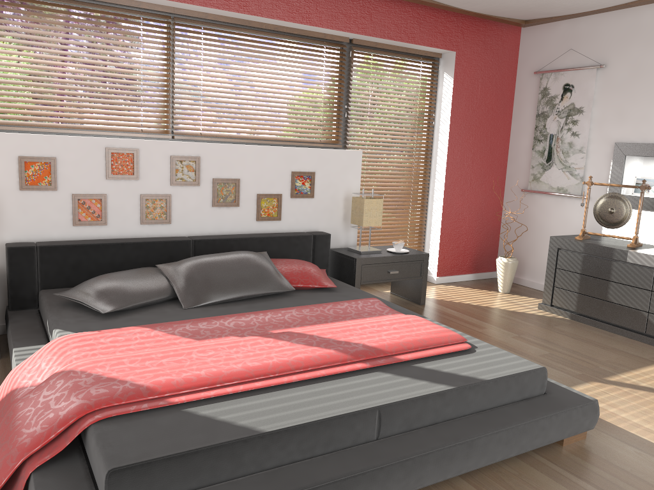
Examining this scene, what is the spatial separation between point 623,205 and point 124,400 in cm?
381

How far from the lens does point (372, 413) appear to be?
201 cm

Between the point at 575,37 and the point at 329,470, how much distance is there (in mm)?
4485

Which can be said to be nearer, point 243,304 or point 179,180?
point 243,304

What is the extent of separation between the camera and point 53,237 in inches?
137

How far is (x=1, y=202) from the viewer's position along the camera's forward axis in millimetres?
3305

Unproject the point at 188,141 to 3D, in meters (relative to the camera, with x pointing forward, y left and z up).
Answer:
(3.95, 0.97, 0.72)

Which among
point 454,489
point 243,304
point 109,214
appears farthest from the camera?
point 109,214

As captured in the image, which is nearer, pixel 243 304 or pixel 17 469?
pixel 17 469

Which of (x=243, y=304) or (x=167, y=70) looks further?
(x=167, y=70)

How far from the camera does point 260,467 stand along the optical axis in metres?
1.80

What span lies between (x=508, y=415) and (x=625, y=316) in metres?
2.23

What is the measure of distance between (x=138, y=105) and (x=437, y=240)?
2.88m

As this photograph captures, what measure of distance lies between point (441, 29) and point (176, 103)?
2376mm

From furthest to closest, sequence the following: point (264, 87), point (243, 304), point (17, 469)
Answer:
point (264, 87) → point (243, 304) → point (17, 469)

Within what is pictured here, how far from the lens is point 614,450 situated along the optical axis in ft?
7.94

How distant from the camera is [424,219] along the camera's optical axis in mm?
5361

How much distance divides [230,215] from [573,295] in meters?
2.67

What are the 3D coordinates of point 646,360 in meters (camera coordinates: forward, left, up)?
(3.54, -1.99, -0.72)

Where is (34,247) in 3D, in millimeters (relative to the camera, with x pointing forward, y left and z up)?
(3267, 1689, -13)

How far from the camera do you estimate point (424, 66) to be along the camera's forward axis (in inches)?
200

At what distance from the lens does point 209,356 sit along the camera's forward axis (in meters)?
2.28

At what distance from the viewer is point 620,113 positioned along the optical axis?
4559mm
